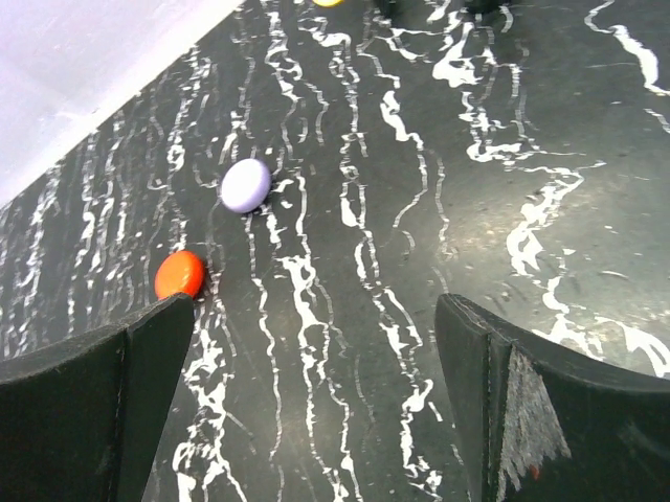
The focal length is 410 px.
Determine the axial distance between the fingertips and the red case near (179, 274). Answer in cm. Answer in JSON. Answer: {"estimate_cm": 13.5}
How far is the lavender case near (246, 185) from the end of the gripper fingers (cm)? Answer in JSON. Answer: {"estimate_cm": 22.4}
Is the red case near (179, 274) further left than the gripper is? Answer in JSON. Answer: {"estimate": true}
